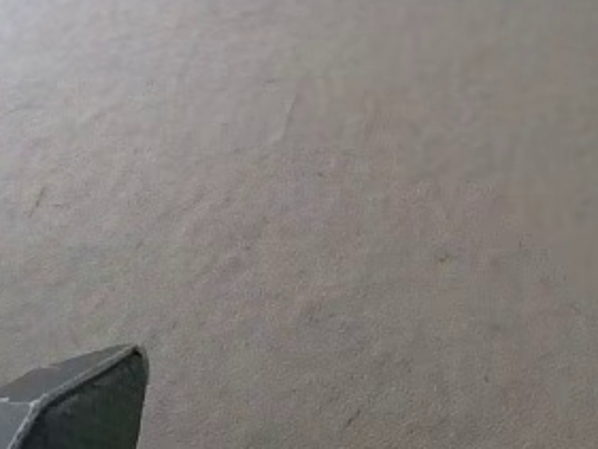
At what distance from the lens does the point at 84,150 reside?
6.90 inches

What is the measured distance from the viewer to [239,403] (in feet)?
0.431

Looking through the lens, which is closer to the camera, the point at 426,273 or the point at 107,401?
the point at 107,401

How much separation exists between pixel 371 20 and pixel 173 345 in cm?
9.9

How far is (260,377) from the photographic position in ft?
0.441

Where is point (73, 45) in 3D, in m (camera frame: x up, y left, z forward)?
(0.040, 0.050, 0.200)

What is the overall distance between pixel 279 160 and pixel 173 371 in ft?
0.169

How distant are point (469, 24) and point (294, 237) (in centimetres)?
7.7

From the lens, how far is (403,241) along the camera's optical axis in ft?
0.501

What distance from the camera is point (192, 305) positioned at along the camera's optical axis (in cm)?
14.6

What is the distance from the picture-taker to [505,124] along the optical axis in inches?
6.86

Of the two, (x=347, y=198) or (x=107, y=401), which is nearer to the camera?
(x=107, y=401)

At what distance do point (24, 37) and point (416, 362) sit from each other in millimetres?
125

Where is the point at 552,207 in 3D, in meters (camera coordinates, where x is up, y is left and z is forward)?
(0.003, -0.048, 0.157)

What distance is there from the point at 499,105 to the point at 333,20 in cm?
4.7

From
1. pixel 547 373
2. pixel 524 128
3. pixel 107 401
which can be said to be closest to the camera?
pixel 107 401

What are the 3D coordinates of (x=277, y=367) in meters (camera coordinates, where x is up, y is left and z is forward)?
(-0.023, 0.003, 0.136)

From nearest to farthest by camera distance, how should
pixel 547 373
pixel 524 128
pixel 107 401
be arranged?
1. pixel 107 401
2. pixel 547 373
3. pixel 524 128

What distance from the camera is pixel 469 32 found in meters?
0.198

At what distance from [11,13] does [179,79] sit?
0.164ft

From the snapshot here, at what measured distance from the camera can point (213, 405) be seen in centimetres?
13.1

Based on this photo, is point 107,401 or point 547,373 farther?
point 547,373

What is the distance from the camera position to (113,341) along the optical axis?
143 mm
